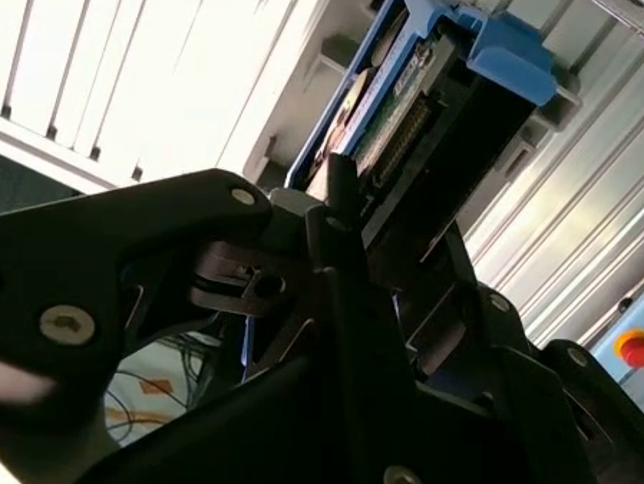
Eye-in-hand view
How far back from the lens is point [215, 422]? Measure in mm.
Approximately 72 mm
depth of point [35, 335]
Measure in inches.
Approximately 2.7 in
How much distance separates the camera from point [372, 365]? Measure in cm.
Approximately 8.3 cm
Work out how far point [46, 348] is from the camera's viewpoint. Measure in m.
Approximately 0.068 m
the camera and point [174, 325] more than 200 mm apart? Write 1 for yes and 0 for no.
0
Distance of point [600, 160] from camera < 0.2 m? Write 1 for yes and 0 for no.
0
